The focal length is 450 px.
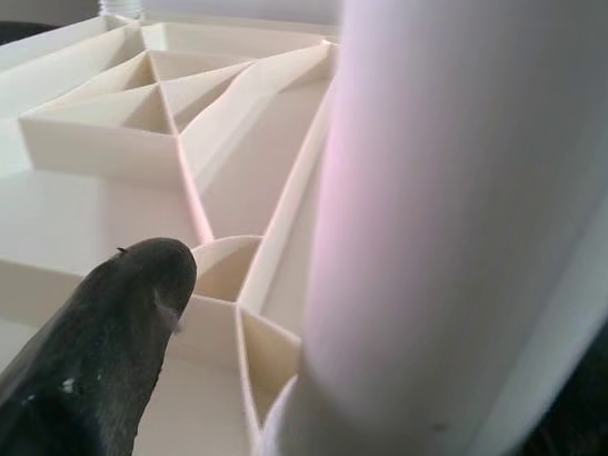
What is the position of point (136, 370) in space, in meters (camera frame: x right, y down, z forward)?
(-0.025, 0.022, 0.068)

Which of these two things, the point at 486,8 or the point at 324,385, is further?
the point at 324,385

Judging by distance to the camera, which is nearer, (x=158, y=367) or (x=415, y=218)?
(x=415, y=218)

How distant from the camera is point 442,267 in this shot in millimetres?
48

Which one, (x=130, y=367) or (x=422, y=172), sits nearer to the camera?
(x=422, y=172)

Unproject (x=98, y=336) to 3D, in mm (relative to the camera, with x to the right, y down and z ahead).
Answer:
(-29, 15, 62)

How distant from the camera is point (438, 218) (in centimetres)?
4.6

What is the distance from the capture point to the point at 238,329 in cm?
11.0

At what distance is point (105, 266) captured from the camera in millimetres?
82

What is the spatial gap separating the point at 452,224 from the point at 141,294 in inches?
2.03

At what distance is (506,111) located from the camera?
40 mm

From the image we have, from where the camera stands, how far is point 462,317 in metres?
0.050

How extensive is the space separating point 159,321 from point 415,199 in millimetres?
51

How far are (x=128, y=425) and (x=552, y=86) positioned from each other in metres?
0.066

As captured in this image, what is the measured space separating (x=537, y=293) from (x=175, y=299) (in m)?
0.060

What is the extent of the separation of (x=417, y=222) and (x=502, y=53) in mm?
18

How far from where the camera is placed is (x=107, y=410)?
2.37 inches

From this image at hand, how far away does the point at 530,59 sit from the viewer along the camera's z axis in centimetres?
3.9

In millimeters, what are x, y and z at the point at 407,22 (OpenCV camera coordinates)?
(10, -20, 43)

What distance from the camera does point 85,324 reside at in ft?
0.208

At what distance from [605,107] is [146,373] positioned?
0.068 meters
